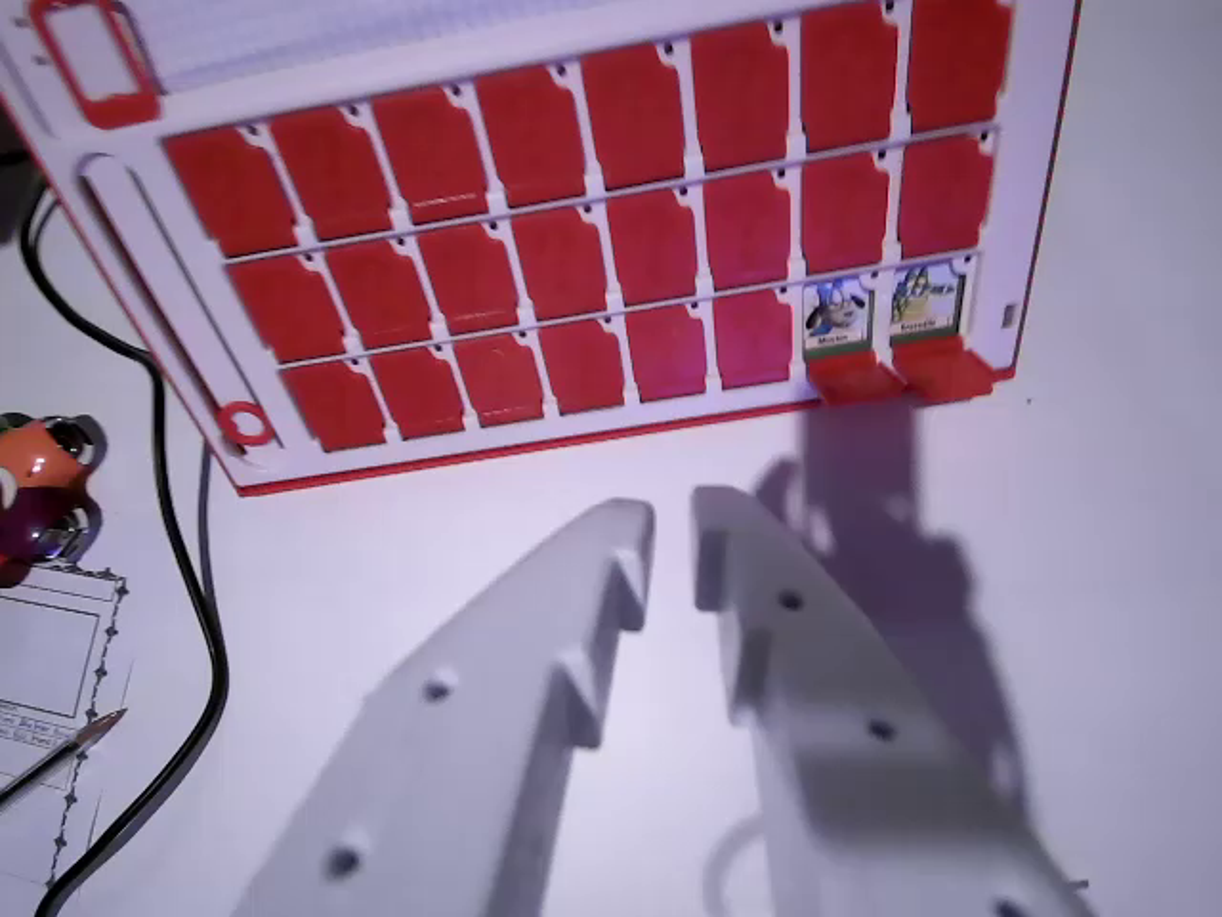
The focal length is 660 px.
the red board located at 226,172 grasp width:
29 mm
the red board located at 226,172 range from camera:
200 mm
